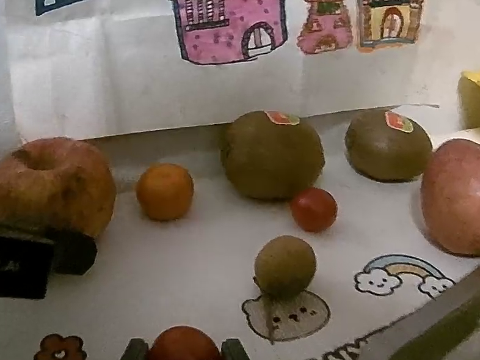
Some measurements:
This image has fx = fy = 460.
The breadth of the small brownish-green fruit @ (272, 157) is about 6.2 centimetres.
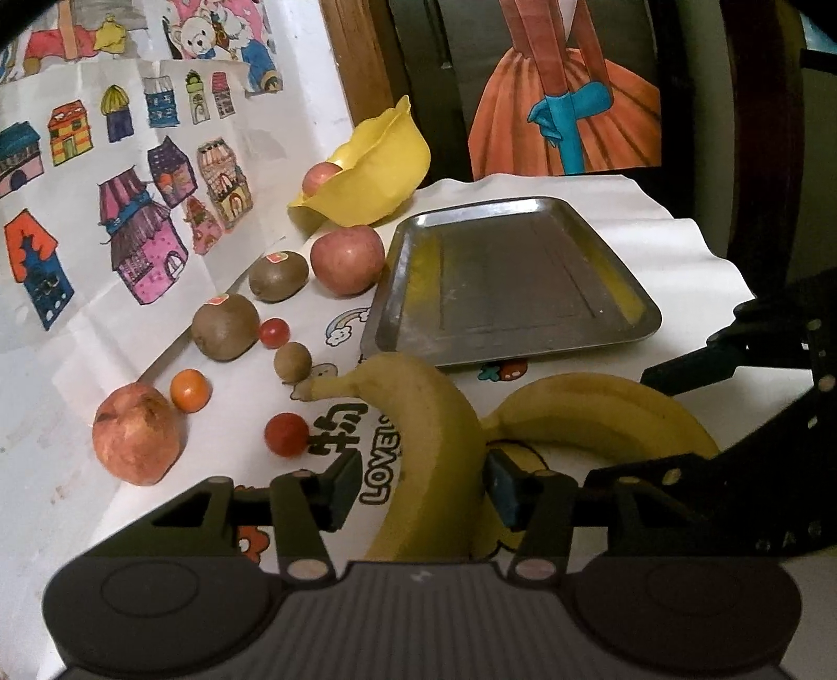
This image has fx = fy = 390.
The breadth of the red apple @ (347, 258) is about 6.4 centimetres.
